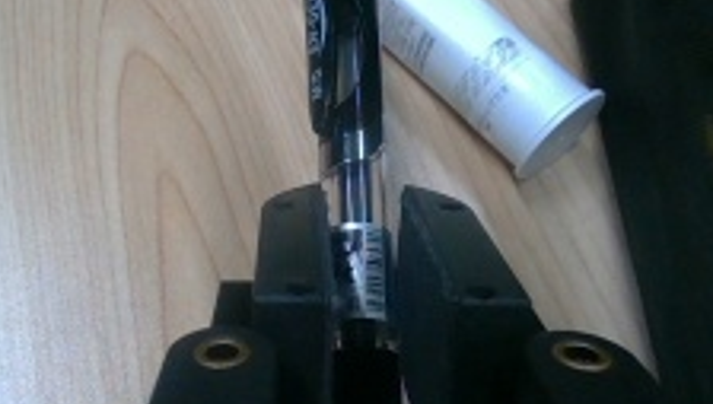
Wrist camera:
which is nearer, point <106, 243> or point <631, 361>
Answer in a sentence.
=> Point <631, 361> is the nearer one.
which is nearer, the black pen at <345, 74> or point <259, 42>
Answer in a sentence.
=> The black pen at <345, 74> is the nearer one.
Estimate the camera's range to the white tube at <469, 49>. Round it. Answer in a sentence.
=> Its depth is about 17 centimeters.
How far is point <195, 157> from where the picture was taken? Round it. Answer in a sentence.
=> The camera is 17 centimeters from point <195, 157>.
